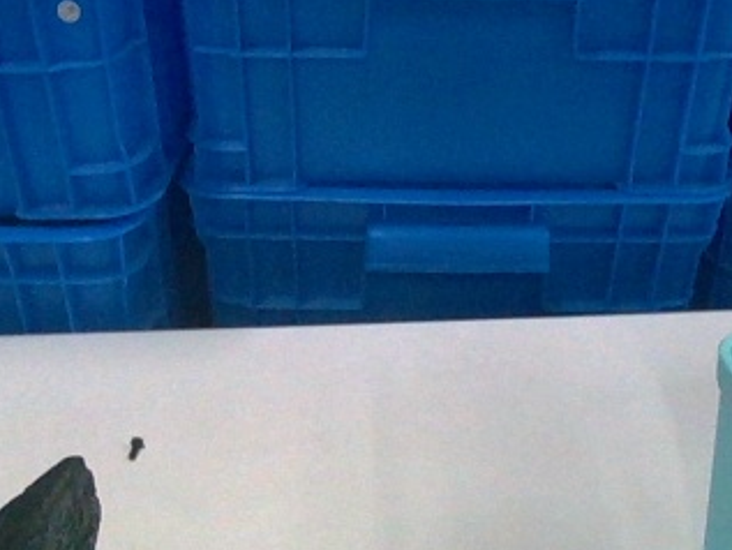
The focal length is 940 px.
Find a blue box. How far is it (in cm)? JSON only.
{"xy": [315, 257], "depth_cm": 55.1}
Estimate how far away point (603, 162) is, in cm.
52.6
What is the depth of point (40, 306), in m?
0.511
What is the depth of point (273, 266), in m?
0.556
